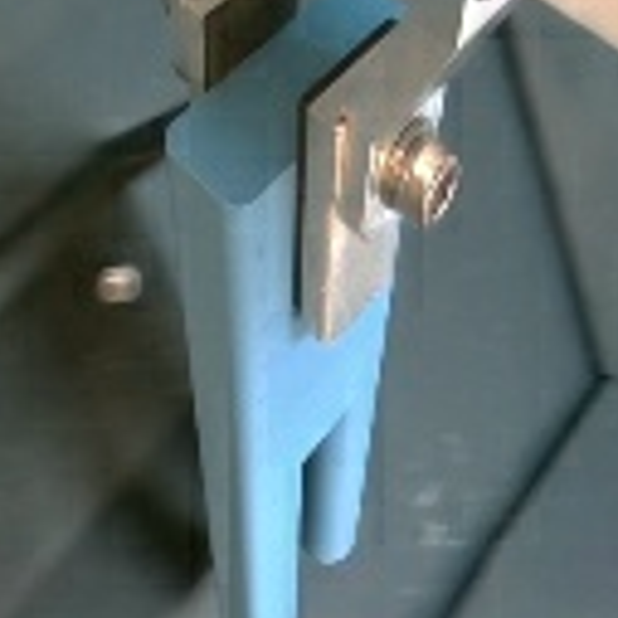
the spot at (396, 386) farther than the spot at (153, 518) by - 9.6 cm
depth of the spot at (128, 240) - 26.4 cm
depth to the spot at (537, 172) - 41.2 cm
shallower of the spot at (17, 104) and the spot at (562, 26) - the spot at (17, 104)
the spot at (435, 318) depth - 36.7 cm
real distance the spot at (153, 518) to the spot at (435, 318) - 16.6 cm
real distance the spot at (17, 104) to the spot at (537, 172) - 27.1 cm
